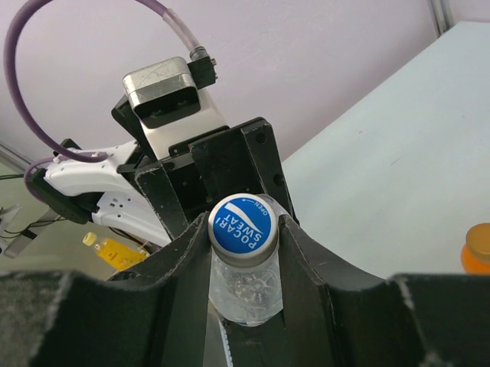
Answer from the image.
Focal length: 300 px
Operator: If the picture were rotated 90 degrees to the left, would the white cap located at (243, 226) sit below or above the orange bottle located at (478, 248)? Return JSON.
Robot: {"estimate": "below"}
Operator: Suppose scene points in front of the lens get negative z values. Which object's z is the minimum of the two, the orange bottle located at (478, 248) or the white cap located at (243, 226)? Return JSON.
Robot: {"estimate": "the orange bottle"}
Operator: Which of the gripper's sides, right or left, faces away from the orange bottle located at (478, 248) from the wrist camera's view? Return JSON.
Robot: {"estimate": "left"}
Operator: Which statement about distance from the camera is true: the orange bottle located at (478, 248) is nearer or the white cap located at (243, 226) is nearer? Return JSON.
Robot: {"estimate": "the white cap is nearer"}
